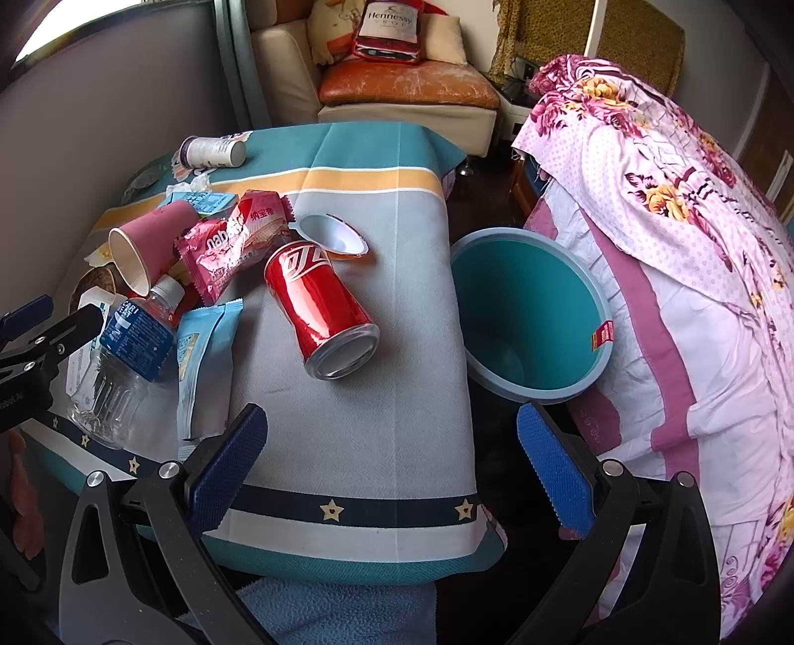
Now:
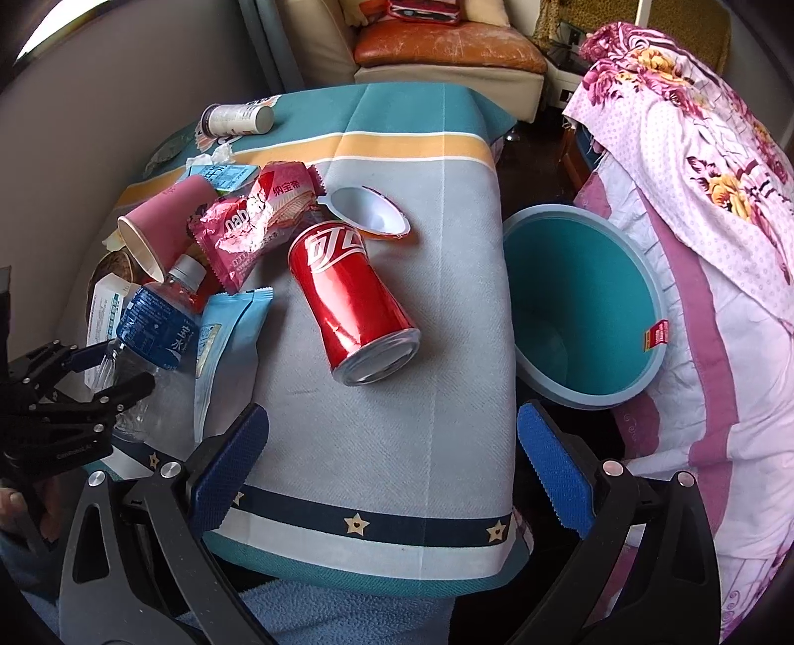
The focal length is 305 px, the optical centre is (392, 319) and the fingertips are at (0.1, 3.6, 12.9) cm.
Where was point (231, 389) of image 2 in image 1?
[211, 391]
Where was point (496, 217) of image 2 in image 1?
[443, 237]
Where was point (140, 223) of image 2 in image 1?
[132, 235]
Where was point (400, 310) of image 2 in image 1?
[361, 310]
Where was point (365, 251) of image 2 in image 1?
[331, 264]
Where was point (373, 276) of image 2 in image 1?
[339, 282]
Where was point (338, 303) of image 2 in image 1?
[309, 305]
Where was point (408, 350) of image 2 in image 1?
[369, 346]
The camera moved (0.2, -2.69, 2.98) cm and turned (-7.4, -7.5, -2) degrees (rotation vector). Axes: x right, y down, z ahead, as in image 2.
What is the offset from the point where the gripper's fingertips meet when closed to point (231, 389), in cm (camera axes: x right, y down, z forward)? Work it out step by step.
In image 1: (211, 391)
Lens distortion: significant, but it mostly cancels in the depth
Corrected for the turn = (211, 391) rotated by (7.4, 7.5, 2) degrees = (263, 342)
Disparity in y = 342 - 389 = -47 px
Pixels from centre = 342 - 319 = 23 px
Depth = (focal length * move down - pixels from centre * move ahead) / disparity = (305 * (-2.69) - 23 * 2.98) / (-47) = (-820.45 - 68.54) / (-47) = -888.99 / (-47) = 18.9 cm
Right of the camera: about -11.3 cm
Down from the camera: about 4.9 cm
Offset = (right, down, depth) - fingertips = (-11.3, 4.9, 18.9) - (0.1, 3.6, 12.9) = (-11.4, 1.3, 6.0) cm
Between the fingers? no
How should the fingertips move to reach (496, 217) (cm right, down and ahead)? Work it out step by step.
In image 1: (443, 237)
Lens distortion: too large to triangulate
Depth: about 24.4 cm
Right of the camera: about 9.0 cm
Down from the camera: about -8.9 cm
Offset = (right, down, depth) - fingertips = (9.0, -8.9, 24.4) - (0.1, 3.6, 12.9) = (8.9, -12.5, 11.5) cm
Between the fingers? no
